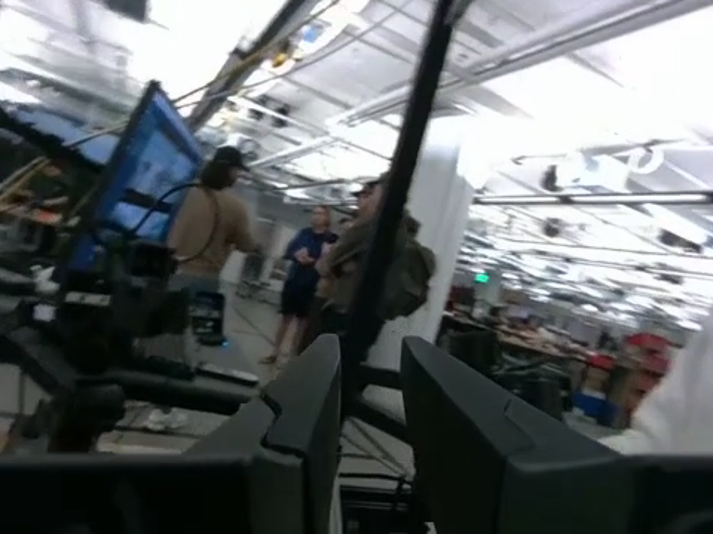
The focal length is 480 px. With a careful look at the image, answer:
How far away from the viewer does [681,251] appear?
4791mm

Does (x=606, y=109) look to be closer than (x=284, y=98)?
Yes

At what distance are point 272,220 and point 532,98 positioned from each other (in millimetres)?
2599

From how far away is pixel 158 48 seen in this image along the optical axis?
397.9 centimetres

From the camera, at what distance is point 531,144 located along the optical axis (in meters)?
4.539

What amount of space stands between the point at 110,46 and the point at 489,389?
5015 mm

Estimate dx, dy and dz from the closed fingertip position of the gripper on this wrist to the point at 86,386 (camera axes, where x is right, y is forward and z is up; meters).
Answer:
(-0.354, 0.491, -0.135)

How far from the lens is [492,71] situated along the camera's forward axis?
11.445 feet

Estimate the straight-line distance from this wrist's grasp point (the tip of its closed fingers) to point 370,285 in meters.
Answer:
0.642

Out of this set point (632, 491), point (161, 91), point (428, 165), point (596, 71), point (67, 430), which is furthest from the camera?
point (428, 165)

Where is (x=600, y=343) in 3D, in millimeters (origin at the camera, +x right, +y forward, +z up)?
(2363, 4788, -744)

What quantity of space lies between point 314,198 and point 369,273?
14.247 feet

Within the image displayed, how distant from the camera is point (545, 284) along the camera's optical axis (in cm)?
498.6

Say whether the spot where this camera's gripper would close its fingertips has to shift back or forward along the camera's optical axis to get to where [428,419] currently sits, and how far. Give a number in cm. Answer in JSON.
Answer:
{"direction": "back", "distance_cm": 2.7}

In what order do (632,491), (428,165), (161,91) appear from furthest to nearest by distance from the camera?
(428,165) > (161,91) > (632,491)

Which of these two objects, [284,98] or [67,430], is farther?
[284,98]

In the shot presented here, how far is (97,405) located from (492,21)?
342.9cm

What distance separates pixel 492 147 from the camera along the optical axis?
4.676 m

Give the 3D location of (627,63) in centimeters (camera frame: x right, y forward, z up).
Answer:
(173.6, 318.6, 131.3)

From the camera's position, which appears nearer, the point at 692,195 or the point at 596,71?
the point at 596,71

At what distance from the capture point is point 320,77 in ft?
14.613

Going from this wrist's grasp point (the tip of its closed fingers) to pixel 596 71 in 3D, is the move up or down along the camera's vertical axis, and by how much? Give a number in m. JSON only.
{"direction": "up", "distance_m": 1.335}

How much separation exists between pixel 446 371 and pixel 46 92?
16.827 ft

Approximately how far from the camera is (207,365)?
3.964 ft

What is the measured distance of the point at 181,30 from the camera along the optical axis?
3.753 meters

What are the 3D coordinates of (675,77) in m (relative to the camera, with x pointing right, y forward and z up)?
(2.034, 3.191, 1.213)
